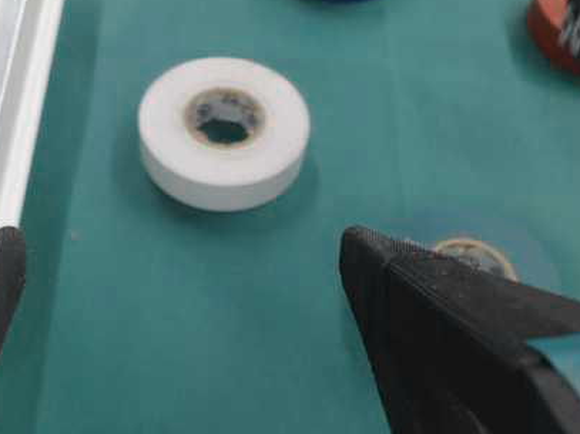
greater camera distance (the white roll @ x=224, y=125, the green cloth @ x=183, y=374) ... The white roll.
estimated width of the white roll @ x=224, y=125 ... 2.9 inches.
